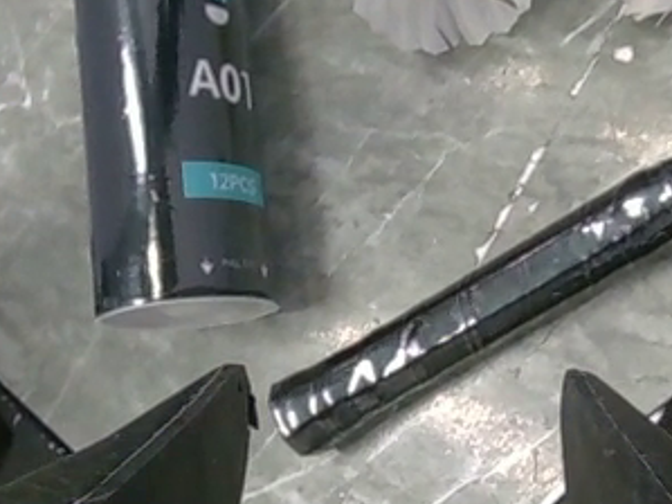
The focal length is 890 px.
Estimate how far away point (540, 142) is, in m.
0.315
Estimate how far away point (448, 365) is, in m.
0.302
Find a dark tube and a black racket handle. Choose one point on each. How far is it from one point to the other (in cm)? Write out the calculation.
Dark tube: at (169, 111), depth ≈ 31.3 cm
Black racket handle: at (322, 403), depth ≈ 31.1 cm
Offset across the image ≈ 11.7 cm
Depth offset = 31.3 - 31.1 = 0.2 cm
Straight-line distance = √(offset across the image² + depth offset²) = √(11.7² + 0.2²) = 11.7 cm
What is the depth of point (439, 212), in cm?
32.9
